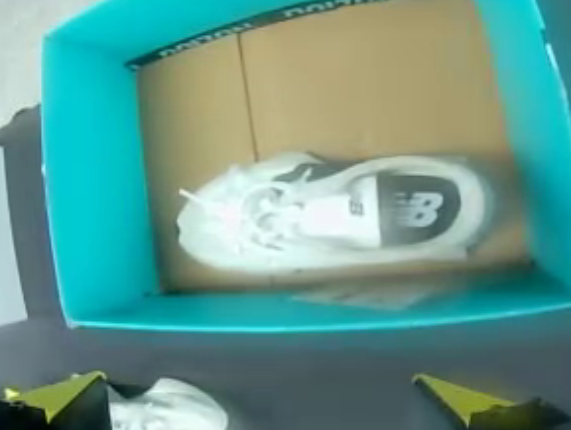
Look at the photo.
Operator: The teal shoebox at x=91, y=186: how much farther than pixel x=349, y=176 (centimetres)? Round it.
Robot: 7 cm
Operator: Measure the straight-line distance from the teal shoebox at x=91, y=186 to pixel x=14, y=340. In centimetres, please. Round it.
Robot: 42 cm
Operator: camera to pixel x=524, y=115 distance pls
In centimetres, please. Round it.
Robot: 28 cm
